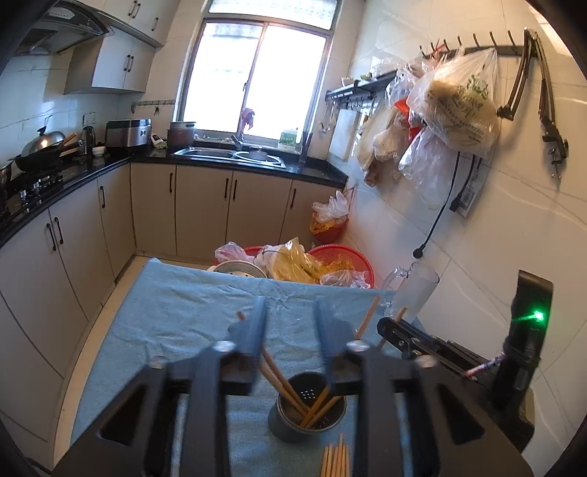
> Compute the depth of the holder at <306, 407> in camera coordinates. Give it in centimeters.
22.4 cm, roughly.
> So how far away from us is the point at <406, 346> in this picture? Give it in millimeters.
The depth is 146 mm.
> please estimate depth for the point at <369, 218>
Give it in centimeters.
Looks like 106.1 cm.
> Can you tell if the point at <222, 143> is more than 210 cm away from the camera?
No.
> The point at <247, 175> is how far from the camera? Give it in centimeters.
I'd estimate 129.9 cm.
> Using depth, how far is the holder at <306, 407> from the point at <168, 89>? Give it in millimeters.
Just about 2116 mm.
